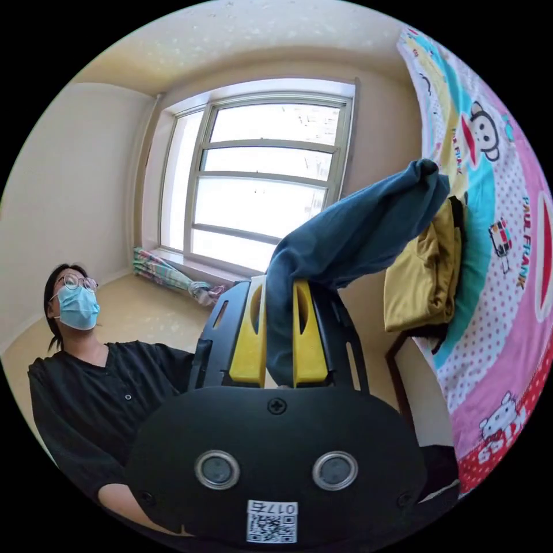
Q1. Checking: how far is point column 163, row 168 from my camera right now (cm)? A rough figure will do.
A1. 115

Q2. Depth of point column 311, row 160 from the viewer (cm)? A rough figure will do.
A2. 86

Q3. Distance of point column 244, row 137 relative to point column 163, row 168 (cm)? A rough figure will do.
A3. 96

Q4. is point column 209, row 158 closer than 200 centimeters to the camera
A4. yes

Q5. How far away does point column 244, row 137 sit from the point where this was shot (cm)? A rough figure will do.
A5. 89

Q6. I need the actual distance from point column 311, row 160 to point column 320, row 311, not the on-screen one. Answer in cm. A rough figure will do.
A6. 112

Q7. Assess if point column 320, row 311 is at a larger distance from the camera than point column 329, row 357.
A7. yes

